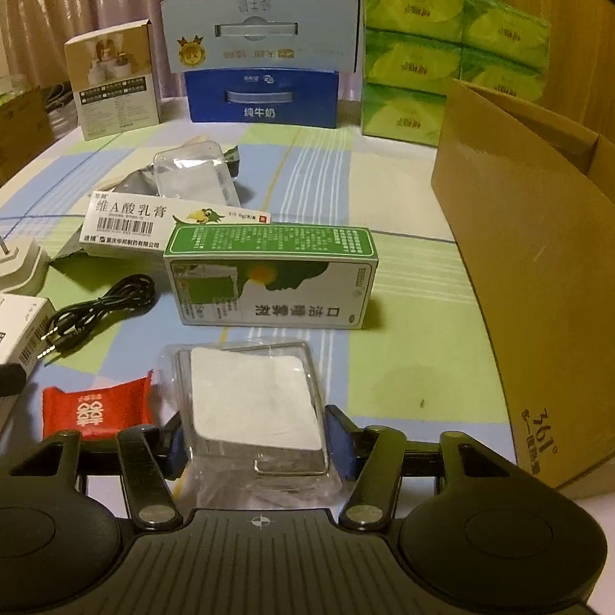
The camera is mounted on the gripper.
Query: How wide is the green medicine box at column 307, row 276, so I know how far to open the claw, in cm?
Result: 5.9cm
Query: Could you check which is nearer to the camera, the red candy packet or the green medicine box at column 307, row 276?
Result: the red candy packet
Query: how long the green medicine box at column 307, row 276 in real life
Measure in cm.
Result: 11.0cm
Query: how far away is the brown cardboard box at column 538, row 197 from the camera in this shot
Measure in cm.
Result: 13.3cm
